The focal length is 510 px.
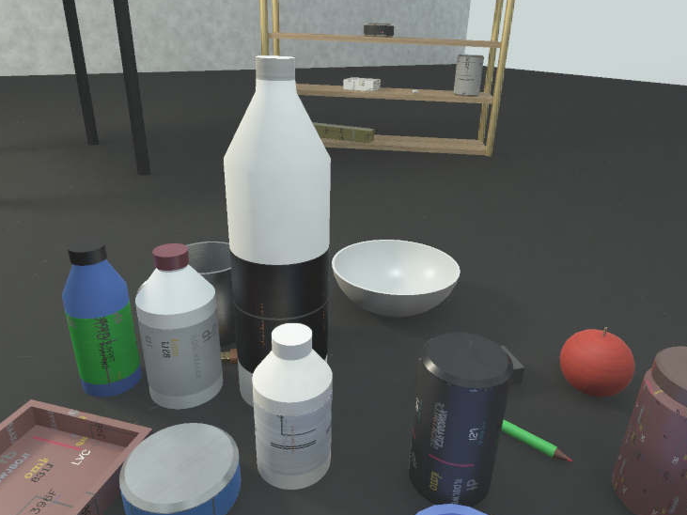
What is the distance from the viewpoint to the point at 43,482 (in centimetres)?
40.2

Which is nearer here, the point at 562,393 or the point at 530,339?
the point at 562,393

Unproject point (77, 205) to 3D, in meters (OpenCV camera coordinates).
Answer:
(-0.512, -0.100, 0.991)

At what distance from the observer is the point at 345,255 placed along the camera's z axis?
0.697 meters

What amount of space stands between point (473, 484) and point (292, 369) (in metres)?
0.159

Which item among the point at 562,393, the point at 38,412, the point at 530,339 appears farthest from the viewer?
the point at 530,339

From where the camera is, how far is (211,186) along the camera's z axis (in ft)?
3.698

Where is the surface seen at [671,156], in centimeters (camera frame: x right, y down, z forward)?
(101.9, -31.4, 155.4)

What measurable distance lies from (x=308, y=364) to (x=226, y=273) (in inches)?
8.03

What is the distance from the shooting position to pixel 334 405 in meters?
0.493

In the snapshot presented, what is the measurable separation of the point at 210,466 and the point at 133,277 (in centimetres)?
41.7

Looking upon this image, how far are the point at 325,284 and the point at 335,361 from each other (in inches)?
5.28

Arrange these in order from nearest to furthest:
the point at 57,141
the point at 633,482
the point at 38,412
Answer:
1. the point at 633,482
2. the point at 38,412
3. the point at 57,141

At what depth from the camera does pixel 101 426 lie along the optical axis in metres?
0.433

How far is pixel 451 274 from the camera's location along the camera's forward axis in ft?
2.183

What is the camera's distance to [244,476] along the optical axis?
1.357 feet

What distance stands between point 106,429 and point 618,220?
965 millimetres

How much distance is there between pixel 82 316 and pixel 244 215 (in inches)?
7.26

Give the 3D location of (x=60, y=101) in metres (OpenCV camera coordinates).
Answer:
(-1.175, -0.646, 2.137)

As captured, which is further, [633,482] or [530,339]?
[530,339]

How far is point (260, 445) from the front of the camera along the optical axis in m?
0.399

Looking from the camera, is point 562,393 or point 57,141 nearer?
point 562,393

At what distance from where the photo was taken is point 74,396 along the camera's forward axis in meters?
0.497
